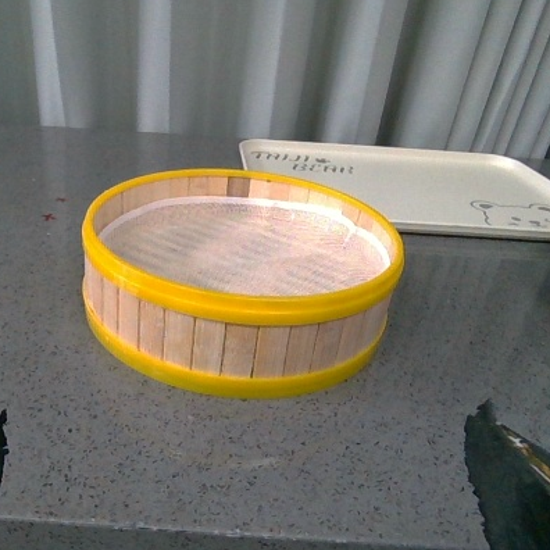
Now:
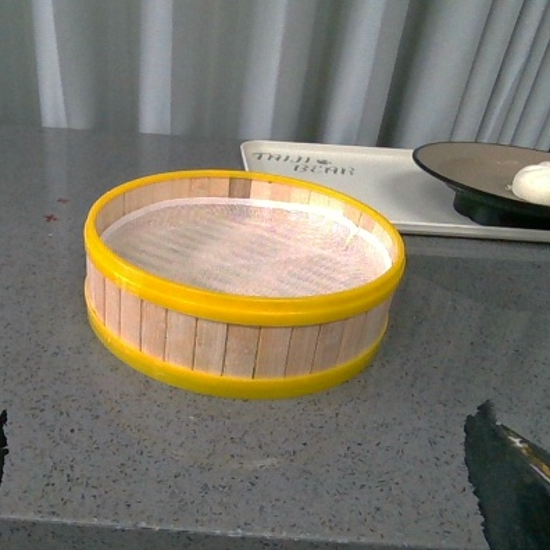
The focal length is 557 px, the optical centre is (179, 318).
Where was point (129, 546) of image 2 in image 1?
[127, 546]
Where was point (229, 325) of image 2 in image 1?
[228, 324]
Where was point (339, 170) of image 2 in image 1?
[338, 168]
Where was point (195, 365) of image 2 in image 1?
[193, 365]
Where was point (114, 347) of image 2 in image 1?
[112, 347]
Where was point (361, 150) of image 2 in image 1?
[361, 149]
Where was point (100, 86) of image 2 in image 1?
[99, 85]
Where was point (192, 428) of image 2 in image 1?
[190, 428]
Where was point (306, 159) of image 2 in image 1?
[305, 157]
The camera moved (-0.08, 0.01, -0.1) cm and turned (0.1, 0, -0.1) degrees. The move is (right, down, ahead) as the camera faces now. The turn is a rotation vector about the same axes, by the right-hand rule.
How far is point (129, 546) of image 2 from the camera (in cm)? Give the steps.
In image 1: (127, 546)
Lens distortion: small
Without the rotation = (127, 546) rotated by (-0.1, 0, 0.1) degrees = (127, 547)
Shift in x = 127 - 129 = -2 px, too small to triangulate
Depth by eye: about 25.4 cm
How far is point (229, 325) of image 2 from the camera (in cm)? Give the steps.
In image 1: (228, 324)
Lens distortion: small
Without the rotation = (228, 324) rotated by (-0.1, 0, 0.1) degrees = (228, 325)
Shift in x = 228 - 229 = -1 px, too small to triangulate
Depth by eye: about 29.8 cm
